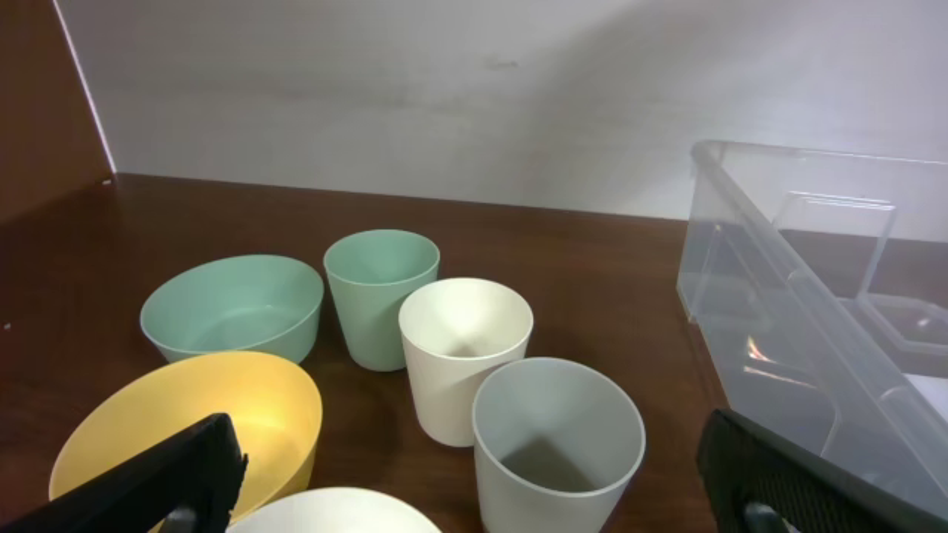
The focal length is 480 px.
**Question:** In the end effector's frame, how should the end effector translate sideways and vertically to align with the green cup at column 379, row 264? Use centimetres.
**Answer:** Left 7.4 cm / down 8.9 cm

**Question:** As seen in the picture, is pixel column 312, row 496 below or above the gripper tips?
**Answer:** Below

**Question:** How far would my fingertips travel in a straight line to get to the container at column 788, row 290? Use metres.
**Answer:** 0.198 m

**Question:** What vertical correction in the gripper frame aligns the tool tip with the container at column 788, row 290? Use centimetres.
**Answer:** Down 3.7 cm

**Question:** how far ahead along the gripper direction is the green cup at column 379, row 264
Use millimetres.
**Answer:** 264 mm

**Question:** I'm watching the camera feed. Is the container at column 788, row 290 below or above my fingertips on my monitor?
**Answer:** Above

